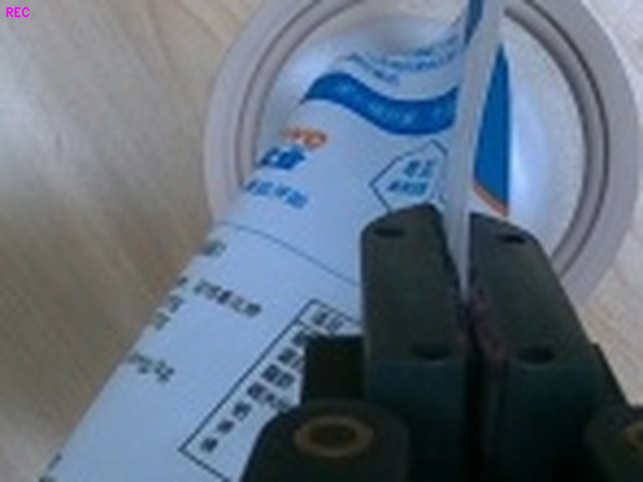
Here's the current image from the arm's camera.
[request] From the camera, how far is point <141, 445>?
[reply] Roughly 11.7 centimeters.
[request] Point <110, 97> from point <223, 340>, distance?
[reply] They're about 15.3 centimeters apart.
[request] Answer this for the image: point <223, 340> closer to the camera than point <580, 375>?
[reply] no
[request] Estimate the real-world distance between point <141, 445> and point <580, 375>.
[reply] ~6.0 centimeters
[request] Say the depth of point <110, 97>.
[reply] It's 26.4 centimeters away.
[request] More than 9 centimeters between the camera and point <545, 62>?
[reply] yes
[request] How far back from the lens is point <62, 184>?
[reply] It's about 26.5 centimeters away.
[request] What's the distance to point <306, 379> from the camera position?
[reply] Close to 9.0 centimeters.
